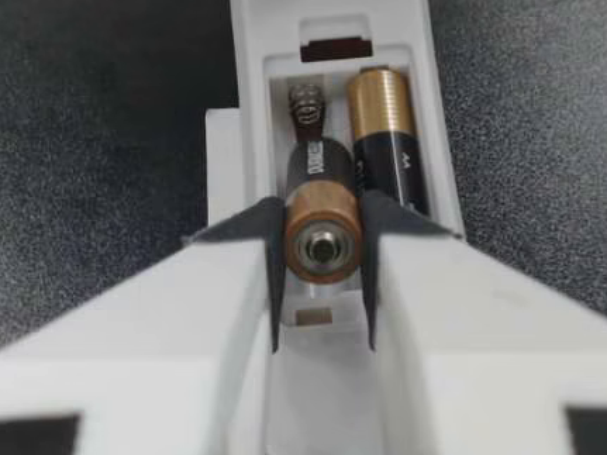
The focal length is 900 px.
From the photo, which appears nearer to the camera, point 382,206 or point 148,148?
point 382,206

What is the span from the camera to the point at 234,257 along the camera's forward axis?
9.7cm

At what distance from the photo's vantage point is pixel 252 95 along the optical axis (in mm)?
194

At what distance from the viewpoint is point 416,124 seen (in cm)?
19.2

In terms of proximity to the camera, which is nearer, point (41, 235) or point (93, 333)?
point (93, 333)

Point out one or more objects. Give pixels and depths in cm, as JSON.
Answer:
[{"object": "spring", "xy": [303, 103], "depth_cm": 19.8}, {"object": "battery", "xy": [321, 241], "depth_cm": 12.4}]

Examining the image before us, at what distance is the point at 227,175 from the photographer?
212mm

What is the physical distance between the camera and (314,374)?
168 mm

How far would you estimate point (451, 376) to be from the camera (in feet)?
0.21

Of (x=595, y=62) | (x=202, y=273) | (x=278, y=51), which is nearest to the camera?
(x=202, y=273)

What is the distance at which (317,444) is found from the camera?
172 millimetres

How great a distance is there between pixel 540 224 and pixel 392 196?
0.04m

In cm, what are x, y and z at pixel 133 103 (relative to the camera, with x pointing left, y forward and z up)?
(4.2, 22.3, 3.1)

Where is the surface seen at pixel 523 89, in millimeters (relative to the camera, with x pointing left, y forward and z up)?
(-54, 222, 34)

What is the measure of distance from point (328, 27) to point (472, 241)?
58 mm

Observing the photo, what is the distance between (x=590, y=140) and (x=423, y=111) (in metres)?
0.05

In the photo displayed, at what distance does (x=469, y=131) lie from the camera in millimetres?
217
